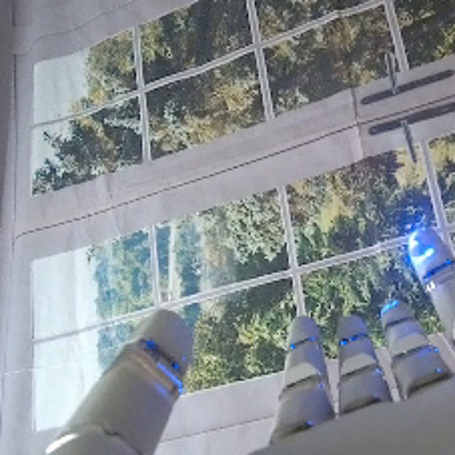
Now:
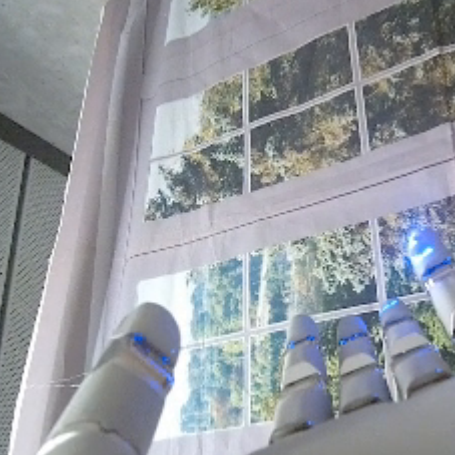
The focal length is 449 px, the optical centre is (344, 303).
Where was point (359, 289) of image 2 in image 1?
[271, 257]
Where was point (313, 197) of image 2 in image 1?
[219, 165]
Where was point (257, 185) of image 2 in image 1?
[158, 153]
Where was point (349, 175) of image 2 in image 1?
[255, 142]
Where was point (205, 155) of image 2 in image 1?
[97, 120]
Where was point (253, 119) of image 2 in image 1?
[148, 81]
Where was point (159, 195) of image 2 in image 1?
[47, 165]
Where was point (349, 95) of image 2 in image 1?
[250, 57]
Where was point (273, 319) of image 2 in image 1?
[186, 292]
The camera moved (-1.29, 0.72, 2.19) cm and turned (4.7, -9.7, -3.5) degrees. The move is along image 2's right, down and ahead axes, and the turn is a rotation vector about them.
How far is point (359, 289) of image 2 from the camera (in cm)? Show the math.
Same point in image 1: (271, 257)
Lens distortion: small
With the camera's turn undone = (271, 257) rotated by (-4.7, 9.7, 3.5) degrees = (350, 292)
Shift in x = 350 - 359 = -9 px, too small to triangulate
Depth ≈ 57.5 cm
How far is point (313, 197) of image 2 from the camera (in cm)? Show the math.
Same point in image 1: (219, 165)
Lens distortion: small, but non-square pixels can throw off triangulation
Depth ≈ 64.2 cm
